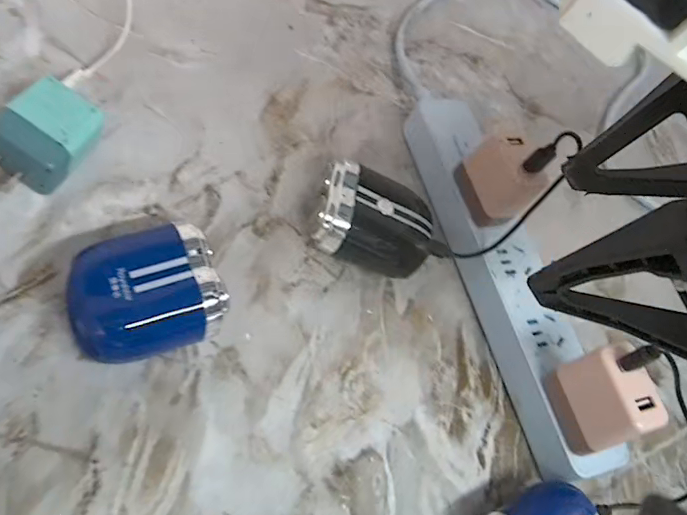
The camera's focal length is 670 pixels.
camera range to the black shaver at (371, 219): 37.6cm.
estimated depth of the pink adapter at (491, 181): 40.2cm.
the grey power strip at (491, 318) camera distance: 41.2cm.
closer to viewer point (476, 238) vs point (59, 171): Point (59, 171).
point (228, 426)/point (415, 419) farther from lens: Point (415, 419).
